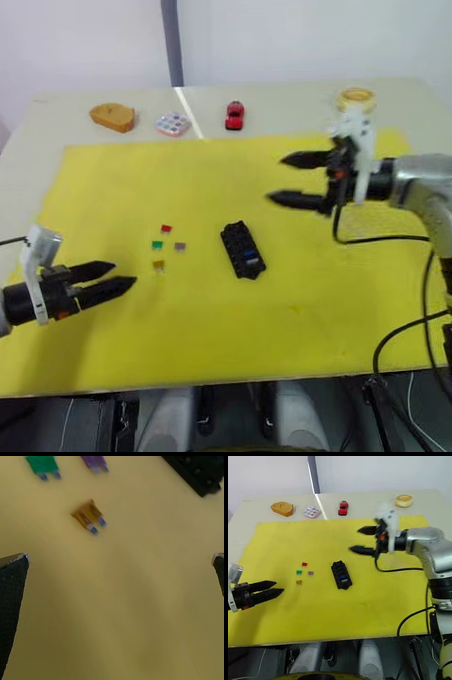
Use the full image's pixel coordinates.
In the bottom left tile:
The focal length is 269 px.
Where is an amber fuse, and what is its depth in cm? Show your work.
Pixel: (86, 515)
Edges: (80, 505), (98, 527)
Span in the image = sqrt((98 - 80)**2 + (527 - 505)**2) = 28 px
Physical span ~ 1.8 cm
Depth = focal length * physical span / span in the image = 269 * 1.8 / 28 = 17.3 cm
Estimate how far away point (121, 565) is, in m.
0.17
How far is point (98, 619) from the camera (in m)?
0.14
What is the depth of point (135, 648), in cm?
13.9
